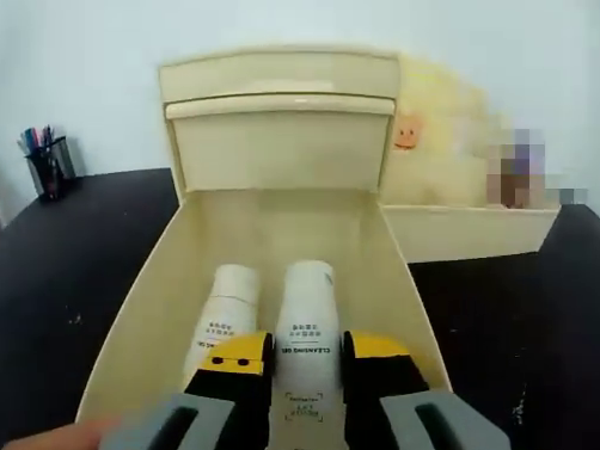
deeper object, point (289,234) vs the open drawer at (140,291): Point (289,234)
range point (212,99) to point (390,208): 13 cm
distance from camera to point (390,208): 16 cm
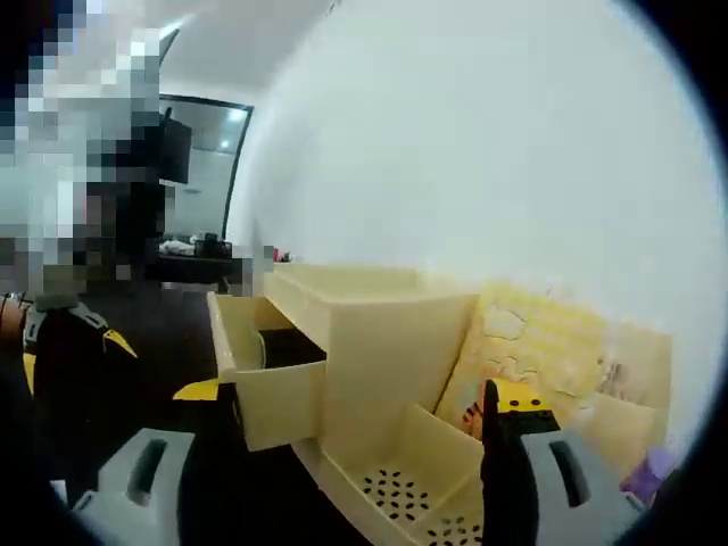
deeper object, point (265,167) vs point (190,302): Point (265,167)
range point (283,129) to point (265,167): 23 cm
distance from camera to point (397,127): 36 cm
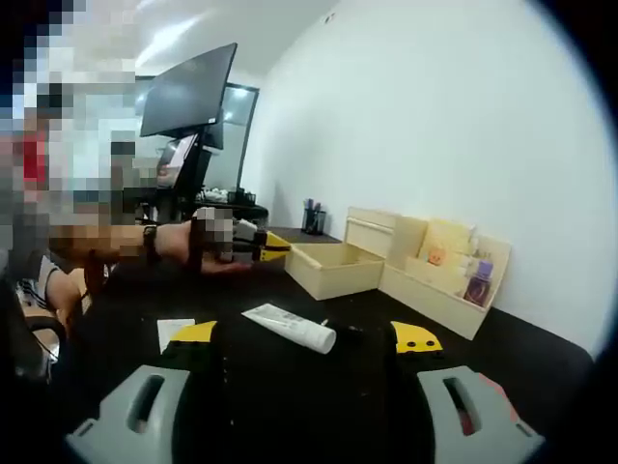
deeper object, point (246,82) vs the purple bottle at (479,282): Point (246,82)
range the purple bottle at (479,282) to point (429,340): 26 cm
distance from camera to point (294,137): 122 cm
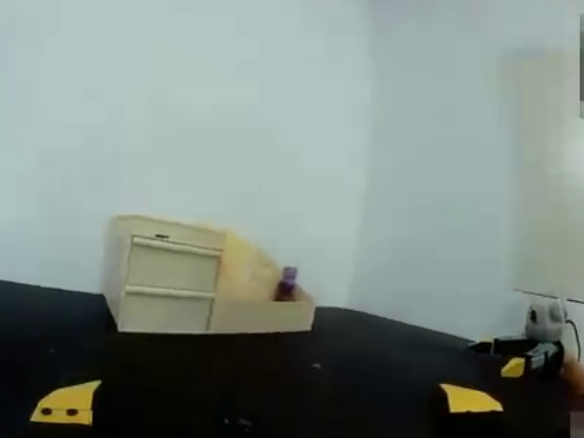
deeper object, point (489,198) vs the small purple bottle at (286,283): Point (489,198)
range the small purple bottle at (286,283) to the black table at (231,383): 30 cm
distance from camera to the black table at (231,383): 24 cm
